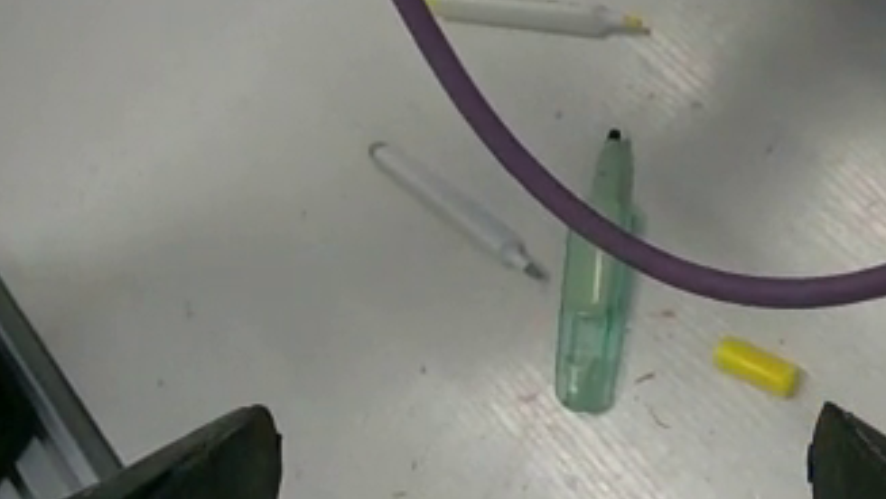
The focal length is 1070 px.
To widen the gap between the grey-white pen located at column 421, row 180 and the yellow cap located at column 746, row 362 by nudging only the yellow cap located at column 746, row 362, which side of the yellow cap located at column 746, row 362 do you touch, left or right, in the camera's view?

Left.

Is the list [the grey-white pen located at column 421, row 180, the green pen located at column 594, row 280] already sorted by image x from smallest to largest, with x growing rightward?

Yes.

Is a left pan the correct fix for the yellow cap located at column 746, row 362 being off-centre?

No.

